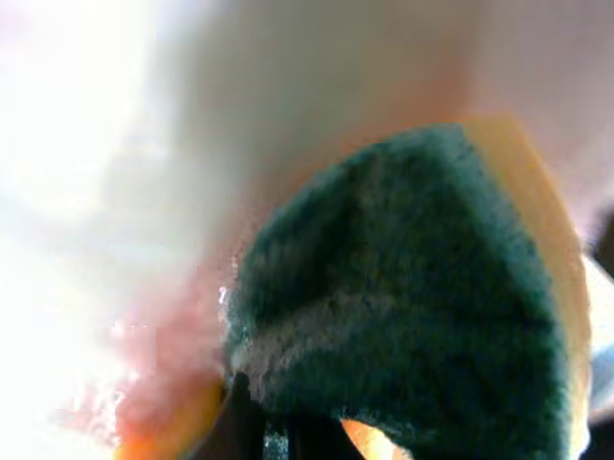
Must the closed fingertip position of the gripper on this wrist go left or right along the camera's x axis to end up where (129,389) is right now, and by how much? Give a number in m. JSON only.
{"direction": "left", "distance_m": 0.037}

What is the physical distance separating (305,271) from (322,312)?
10 mm

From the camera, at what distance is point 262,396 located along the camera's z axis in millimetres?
74

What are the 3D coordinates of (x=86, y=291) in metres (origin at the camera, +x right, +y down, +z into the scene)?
(-0.043, 0.012, 0.078)

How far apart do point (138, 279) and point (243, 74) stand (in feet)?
0.148

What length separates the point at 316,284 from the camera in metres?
0.096

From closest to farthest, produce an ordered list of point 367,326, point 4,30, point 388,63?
1. point 4,30
2. point 388,63
3. point 367,326

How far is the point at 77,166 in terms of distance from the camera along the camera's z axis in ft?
0.206

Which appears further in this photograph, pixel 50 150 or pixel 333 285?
pixel 333 285

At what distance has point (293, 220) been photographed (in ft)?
0.305

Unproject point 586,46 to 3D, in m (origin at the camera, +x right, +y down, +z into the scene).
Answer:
(0.058, -0.038, 0.090)

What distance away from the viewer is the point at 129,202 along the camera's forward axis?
0.230ft

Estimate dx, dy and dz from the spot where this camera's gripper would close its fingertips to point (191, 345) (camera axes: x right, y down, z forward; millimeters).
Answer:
(-21, -6, 5)

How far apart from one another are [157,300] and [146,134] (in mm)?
39

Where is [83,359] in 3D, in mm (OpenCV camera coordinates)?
(-50, 29, 89)

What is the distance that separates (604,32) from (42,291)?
0.124 m

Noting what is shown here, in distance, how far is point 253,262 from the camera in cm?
9.5

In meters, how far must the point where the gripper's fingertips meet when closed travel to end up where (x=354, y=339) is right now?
0.020

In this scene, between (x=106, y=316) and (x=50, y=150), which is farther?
(x=106, y=316)

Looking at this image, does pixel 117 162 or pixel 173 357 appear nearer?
pixel 117 162

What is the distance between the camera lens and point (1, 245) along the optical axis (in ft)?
0.217

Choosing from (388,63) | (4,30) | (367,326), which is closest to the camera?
(4,30)

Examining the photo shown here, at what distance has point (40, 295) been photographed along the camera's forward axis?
75mm

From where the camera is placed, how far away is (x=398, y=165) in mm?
96

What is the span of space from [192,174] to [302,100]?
2.3 cm

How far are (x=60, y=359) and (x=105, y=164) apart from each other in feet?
0.162
